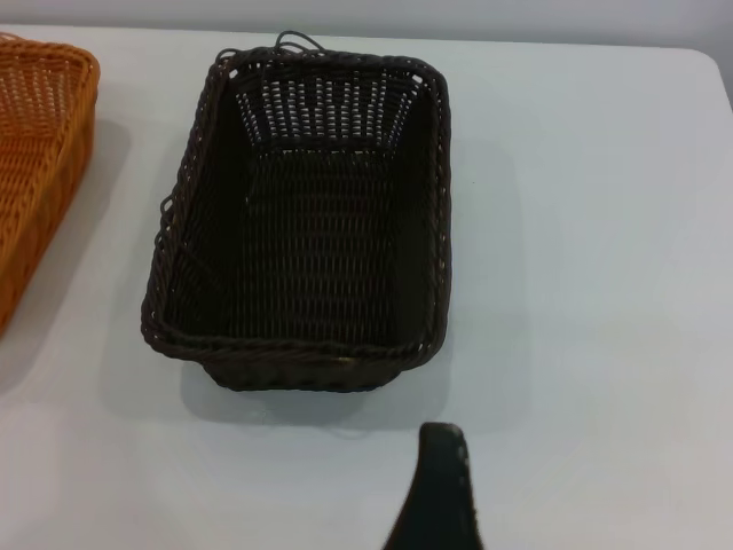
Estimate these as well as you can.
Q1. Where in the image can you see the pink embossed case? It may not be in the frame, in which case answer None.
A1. None

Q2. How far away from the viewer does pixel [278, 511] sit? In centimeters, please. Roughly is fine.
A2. 47cm

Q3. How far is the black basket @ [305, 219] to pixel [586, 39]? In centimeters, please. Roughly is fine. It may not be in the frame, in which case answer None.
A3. 40cm

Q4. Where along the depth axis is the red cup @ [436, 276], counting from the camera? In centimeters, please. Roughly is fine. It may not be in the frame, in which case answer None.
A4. None

